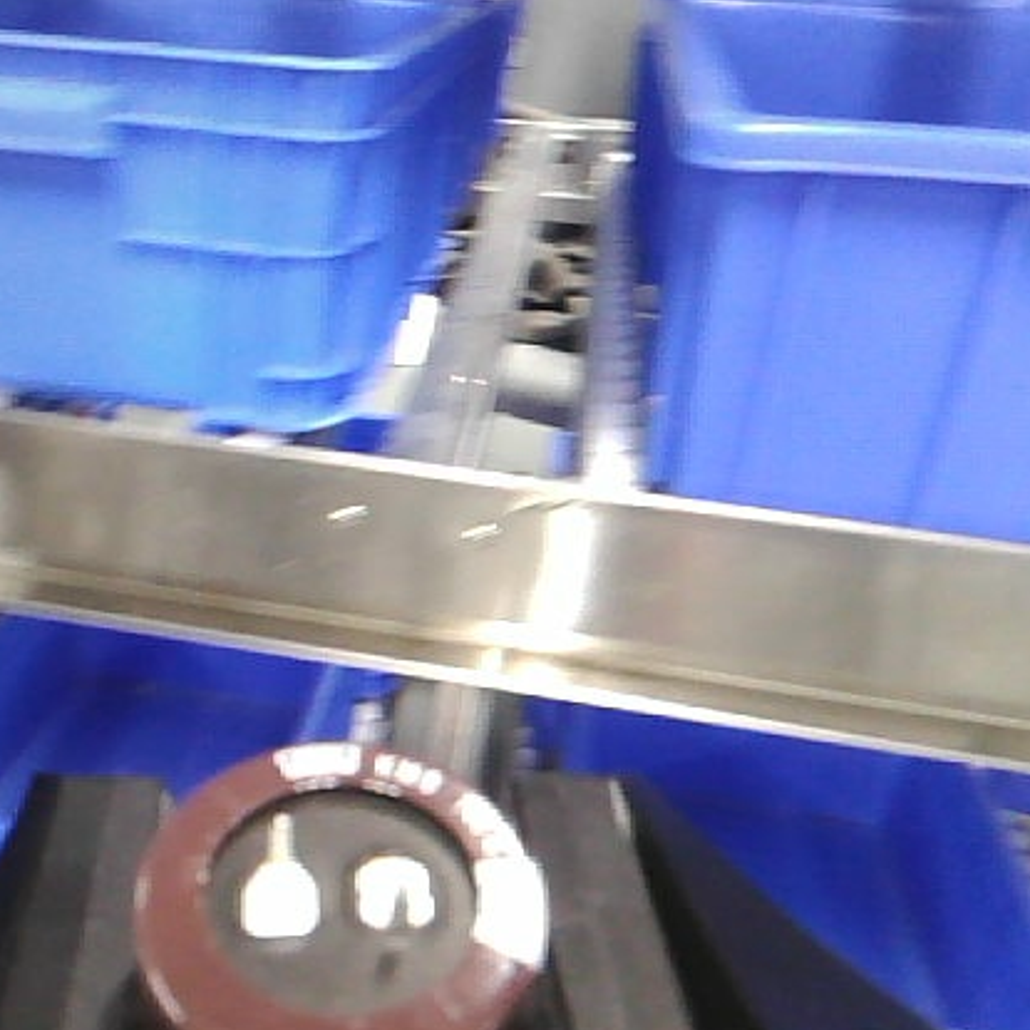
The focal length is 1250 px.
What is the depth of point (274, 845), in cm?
9.8
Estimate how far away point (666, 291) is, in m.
0.552
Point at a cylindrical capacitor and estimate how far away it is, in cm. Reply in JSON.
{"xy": [343, 904], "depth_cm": 9.5}
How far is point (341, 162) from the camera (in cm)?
53.3
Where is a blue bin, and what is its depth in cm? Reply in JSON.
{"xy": [125, 698], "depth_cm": 122.2}
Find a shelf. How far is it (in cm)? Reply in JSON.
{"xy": [286, 542], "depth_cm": 53.8}
